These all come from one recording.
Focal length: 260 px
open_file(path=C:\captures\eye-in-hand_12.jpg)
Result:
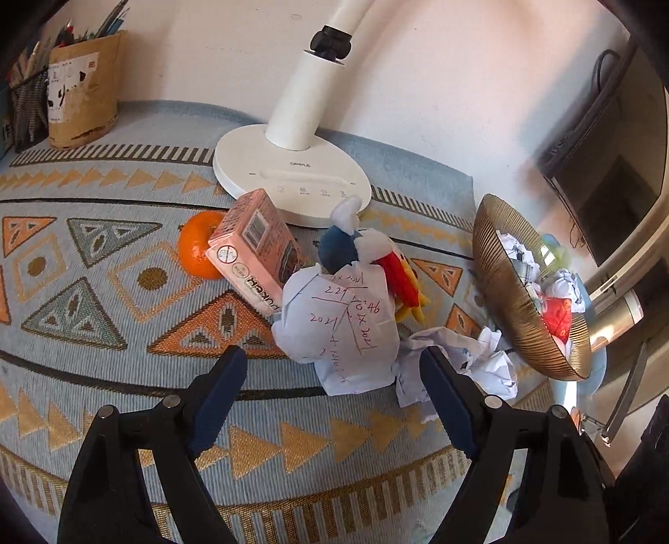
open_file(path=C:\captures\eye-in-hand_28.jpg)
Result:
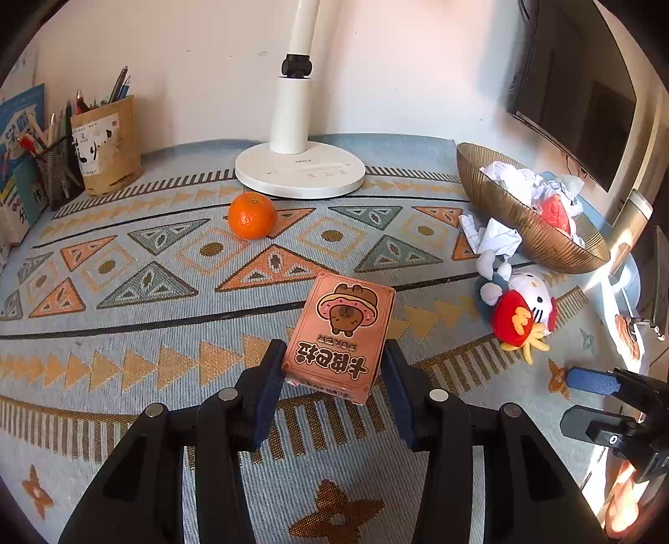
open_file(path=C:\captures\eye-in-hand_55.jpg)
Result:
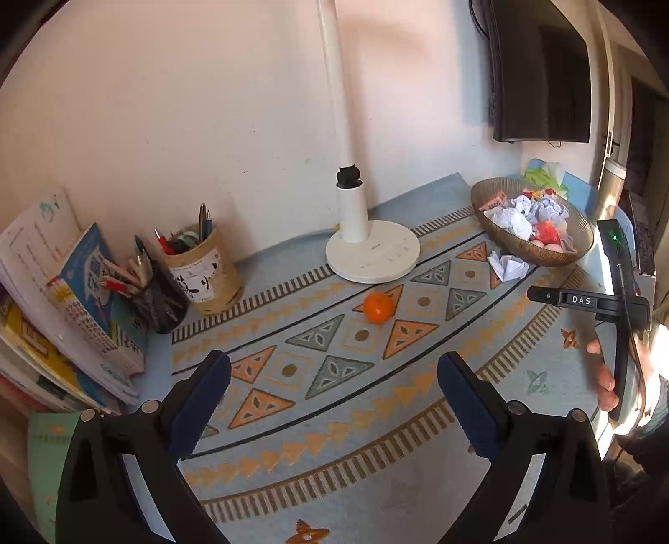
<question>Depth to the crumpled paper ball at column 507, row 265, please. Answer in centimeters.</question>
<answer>31.7 centimetres</answer>
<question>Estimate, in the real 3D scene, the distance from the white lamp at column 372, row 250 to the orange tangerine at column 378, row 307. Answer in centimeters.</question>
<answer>12.8 centimetres</answer>
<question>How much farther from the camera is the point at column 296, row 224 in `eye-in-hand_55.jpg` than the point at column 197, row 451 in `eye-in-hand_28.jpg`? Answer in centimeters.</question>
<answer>40.5 centimetres</answer>
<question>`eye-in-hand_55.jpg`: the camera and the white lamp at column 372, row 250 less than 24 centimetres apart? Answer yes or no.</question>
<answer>no</answer>
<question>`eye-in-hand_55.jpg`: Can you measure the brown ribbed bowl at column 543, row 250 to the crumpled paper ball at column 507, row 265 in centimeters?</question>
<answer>6.3 centimetres</answer>
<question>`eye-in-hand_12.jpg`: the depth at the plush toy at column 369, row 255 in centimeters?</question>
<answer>12.6 centimetres</answer>
